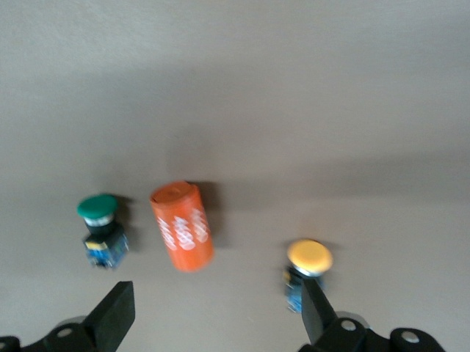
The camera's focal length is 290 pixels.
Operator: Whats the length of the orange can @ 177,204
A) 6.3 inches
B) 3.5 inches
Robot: B
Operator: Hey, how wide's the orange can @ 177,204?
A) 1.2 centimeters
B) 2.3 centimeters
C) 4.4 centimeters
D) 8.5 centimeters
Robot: C
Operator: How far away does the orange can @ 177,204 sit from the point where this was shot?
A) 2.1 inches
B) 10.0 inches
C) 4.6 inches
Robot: B
